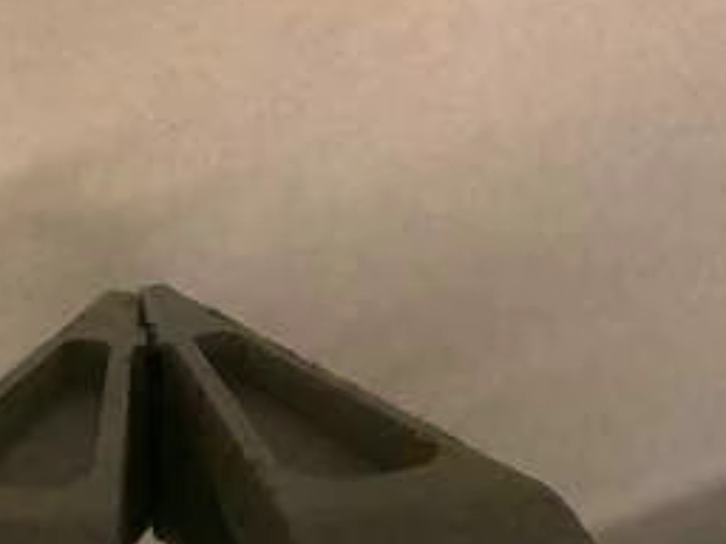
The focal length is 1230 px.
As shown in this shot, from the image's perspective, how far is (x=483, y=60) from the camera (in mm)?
197

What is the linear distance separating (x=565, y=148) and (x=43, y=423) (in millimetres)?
121

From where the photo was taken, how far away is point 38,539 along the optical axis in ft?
0.265

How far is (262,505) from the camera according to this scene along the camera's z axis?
0.091 m

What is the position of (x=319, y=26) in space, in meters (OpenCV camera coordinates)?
(-0.007, -0.038, 0.191)

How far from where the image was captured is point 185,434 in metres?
0.113

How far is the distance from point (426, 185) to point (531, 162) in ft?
0.055

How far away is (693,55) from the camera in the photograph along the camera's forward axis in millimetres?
206

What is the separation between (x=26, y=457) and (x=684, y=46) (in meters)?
0.143

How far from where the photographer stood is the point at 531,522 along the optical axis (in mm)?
88

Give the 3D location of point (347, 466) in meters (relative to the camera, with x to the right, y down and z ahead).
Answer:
(-0.002, 0.015, 0.099)

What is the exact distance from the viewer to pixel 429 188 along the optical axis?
0.647 ft

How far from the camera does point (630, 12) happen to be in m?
0.203

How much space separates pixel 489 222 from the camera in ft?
0.657

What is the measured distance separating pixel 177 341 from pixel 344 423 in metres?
0.024

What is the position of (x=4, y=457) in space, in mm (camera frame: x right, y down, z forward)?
(-28, 15, 94)
